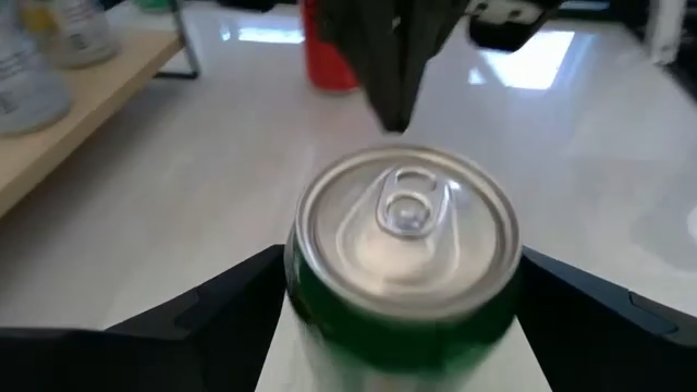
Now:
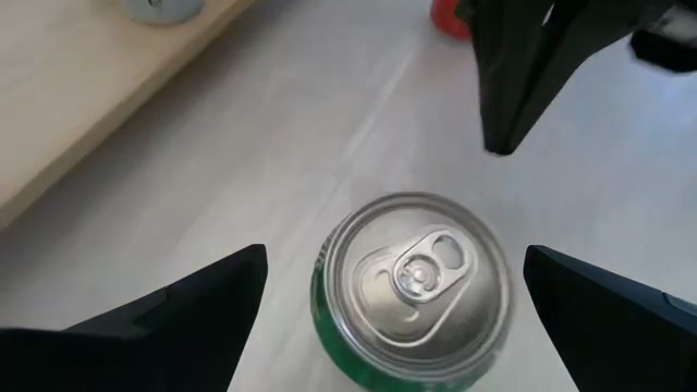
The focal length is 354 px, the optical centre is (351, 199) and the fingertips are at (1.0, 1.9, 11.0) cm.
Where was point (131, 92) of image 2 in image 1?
out of view
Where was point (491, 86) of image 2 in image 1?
[369, 74]
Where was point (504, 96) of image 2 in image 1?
[382, 72]
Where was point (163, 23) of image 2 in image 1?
[25, 130]
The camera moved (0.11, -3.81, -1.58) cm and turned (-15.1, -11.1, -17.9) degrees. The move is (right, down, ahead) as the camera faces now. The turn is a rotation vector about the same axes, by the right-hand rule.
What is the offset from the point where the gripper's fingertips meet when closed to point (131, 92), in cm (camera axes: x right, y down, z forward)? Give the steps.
In image 1: out of view, so can't triangulate
Depth: about 23.0 cm
Right of the camera: about -14.5 cm
Down from the camera: about -7.1 cm
From the fingertips = (right, down, depth) - fingertips = (-14.5, -7.1, 23.0) - (1.0, 1.9, 11.0) = (-15.5, -9.0, 12.0) cm
Between the fingers? no
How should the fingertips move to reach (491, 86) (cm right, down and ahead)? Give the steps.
In image 1: (369, 74)
Lens distortion: small
Corrected for the turn = (369, 74) rotated by (15.1, 11.1, 17.9) degrees = (508, -25)
Parallax in y = -25 - 86 = -111 px
Pixels from centre = -25 - 199 = -224 px
Depth = (focal length * move down - pixels from centre * move ahead) / parallax = (354 * (-3.81) - (-224) * (-1.58)) / (-111) = (-1348.74 - 353.92) / (-111) = -1702.66 / (-111) = 15.3 cm
Right of the camera = (x - centre x) * depth / focal length = (491 - 351) * 15.3 / 354 = 6.1 cm
Down from the camera = (y - centre y) * depth / focal length = (86 - 199) * 15.3 / 354 = -4.9 cm
From the fingertips = (right, down, depth) - fingertips = (6.1, -4.9, 15.3) - (1.0, 1.9, 11.0) = (5.1, -6.8, 4.3) cm
Between the fingers? no
